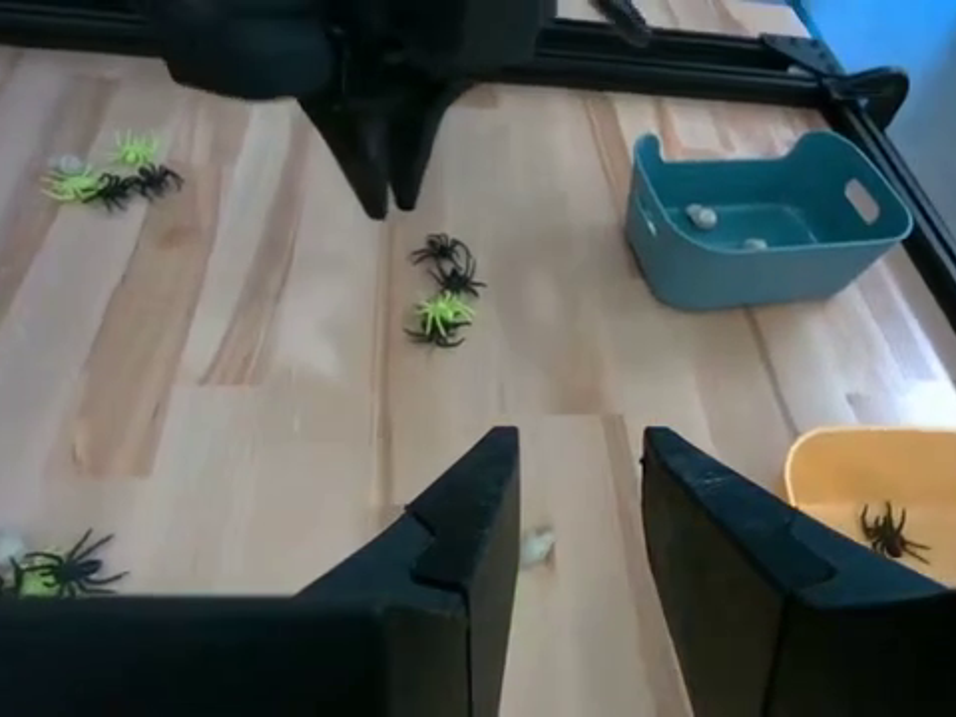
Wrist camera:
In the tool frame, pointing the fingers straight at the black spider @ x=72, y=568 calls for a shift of 19 cm left and 11 cm down.
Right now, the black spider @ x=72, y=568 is 25 cm from the gripper tips.
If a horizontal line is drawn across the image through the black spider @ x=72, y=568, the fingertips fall above it.
